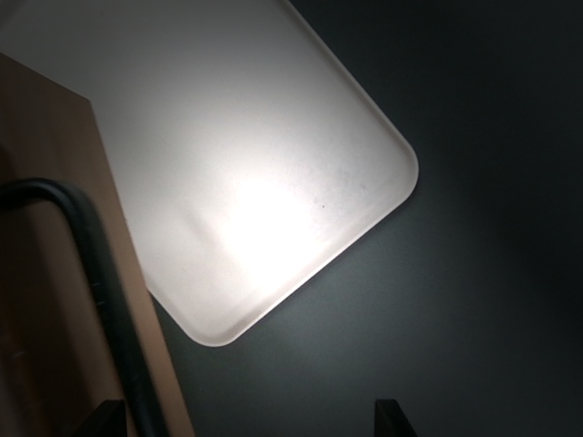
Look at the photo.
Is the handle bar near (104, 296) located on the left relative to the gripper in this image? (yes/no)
yes
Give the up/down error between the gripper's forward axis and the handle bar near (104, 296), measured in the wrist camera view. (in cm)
up by 4.0 centimetres
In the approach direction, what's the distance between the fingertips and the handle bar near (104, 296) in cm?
~0.8 centimetres
